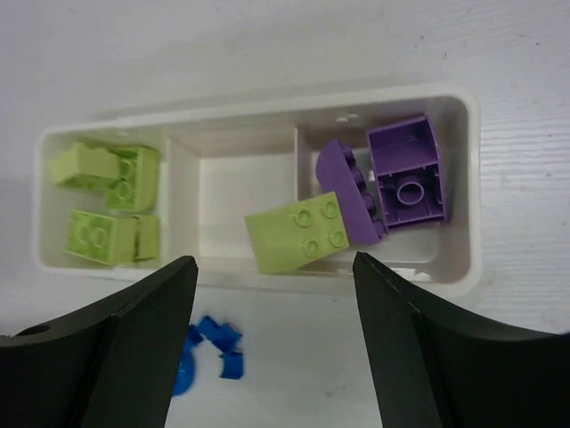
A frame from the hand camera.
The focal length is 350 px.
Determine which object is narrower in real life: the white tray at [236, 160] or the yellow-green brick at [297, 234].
yellow-green brick
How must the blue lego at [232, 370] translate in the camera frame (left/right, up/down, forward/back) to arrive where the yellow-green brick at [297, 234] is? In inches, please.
right: 1.7, then up: 3.9, then back: 2.8
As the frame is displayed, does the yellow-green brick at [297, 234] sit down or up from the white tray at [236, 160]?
down
